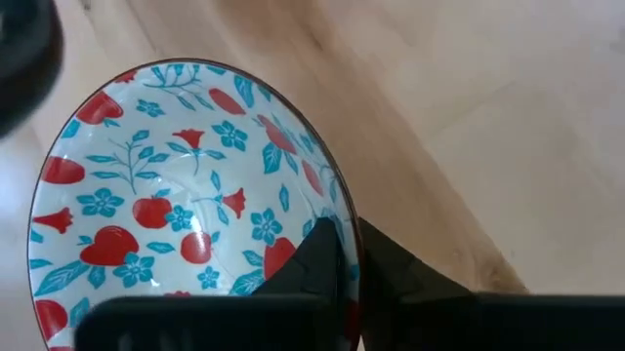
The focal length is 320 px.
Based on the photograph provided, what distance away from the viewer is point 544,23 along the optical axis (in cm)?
11.4

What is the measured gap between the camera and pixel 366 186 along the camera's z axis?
0.132 meters

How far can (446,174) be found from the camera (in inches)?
4.84

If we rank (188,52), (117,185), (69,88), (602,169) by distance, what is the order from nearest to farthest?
1. (602,169)
2. (117,185)
3. (188,52)
4. (69,88)

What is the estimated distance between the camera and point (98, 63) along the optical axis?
17.8 centimetres

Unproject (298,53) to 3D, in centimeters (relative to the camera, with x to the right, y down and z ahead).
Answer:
(-0.7, -5.7, 14.2)

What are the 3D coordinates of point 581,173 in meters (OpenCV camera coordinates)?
(0.094, -0.002, 0.110)

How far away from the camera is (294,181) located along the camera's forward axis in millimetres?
118

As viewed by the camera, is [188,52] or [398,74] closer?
[398,74]

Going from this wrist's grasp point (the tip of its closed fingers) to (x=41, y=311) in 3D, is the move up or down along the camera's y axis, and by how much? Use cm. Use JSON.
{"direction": "down", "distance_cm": 3.0}

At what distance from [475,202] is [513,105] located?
0.038 m

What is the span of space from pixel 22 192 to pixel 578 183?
0.287 m

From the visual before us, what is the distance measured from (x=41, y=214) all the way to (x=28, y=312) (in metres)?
0.122

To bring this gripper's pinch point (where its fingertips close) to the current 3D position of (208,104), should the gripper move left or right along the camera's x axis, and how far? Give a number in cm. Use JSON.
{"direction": "left", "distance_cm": 4.9}

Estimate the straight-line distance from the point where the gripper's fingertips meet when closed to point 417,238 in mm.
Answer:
35

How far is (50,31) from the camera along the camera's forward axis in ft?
0.622

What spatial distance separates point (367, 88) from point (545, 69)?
65 millimetres

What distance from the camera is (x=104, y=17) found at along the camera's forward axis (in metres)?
0.177

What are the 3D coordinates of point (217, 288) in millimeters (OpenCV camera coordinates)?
(-42, 47, 136)

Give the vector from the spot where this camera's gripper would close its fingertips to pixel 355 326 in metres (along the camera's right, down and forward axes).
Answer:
(0.001, 0.019, -0.029)

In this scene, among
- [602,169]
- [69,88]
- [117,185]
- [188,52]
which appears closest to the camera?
[602,169]

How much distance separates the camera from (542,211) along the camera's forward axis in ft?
0.372

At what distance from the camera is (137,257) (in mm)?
135

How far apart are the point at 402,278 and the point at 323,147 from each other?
38mm

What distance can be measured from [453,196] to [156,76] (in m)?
0.116

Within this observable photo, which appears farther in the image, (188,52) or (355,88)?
(188,52)
